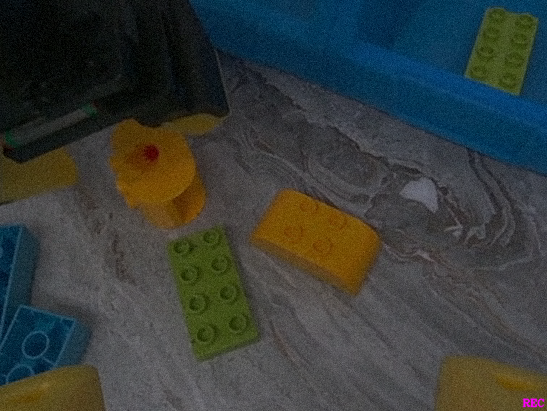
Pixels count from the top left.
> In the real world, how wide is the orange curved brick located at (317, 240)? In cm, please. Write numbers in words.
Three centimetres.
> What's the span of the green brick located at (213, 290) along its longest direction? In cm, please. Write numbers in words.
Six centimetres.
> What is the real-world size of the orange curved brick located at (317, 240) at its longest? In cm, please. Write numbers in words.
Six centimetres.
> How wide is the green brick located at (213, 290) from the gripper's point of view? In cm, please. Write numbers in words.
Three centimetres.
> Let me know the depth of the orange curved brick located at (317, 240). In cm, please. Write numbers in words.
Twenty-eight centimetres.
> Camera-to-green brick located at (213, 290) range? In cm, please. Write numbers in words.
Twenty-eight centimetres.
